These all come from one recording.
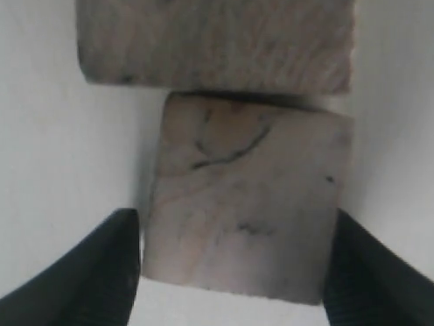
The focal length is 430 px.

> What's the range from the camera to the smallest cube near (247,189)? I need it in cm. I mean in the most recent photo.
8.3
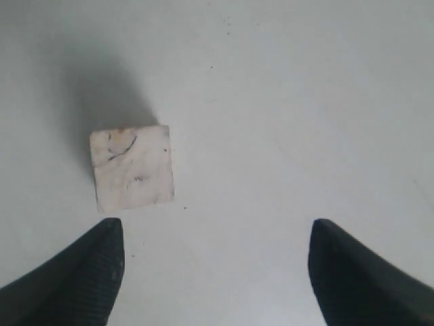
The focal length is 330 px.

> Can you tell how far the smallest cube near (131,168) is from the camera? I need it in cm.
16.9
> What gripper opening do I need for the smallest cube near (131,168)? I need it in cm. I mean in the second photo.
3.8
